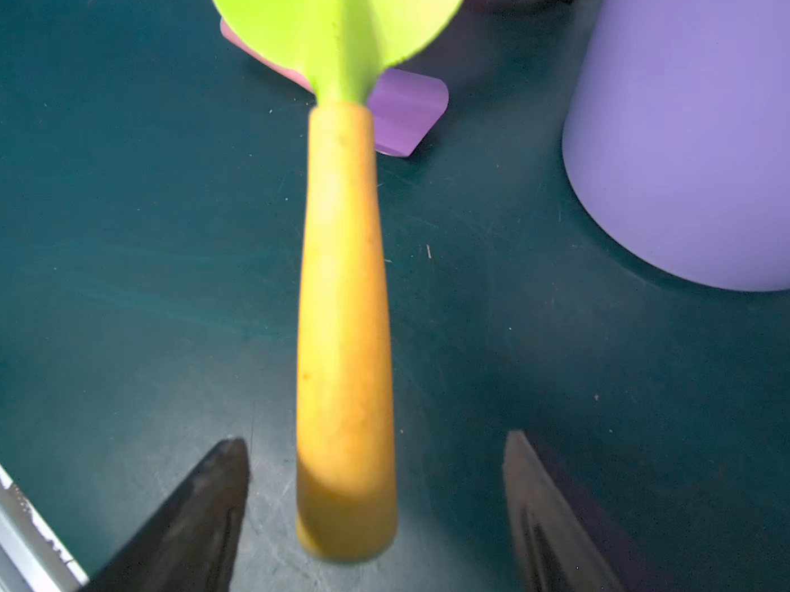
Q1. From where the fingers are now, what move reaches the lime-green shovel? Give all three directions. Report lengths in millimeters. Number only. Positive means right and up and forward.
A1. [-13, +102, +93]

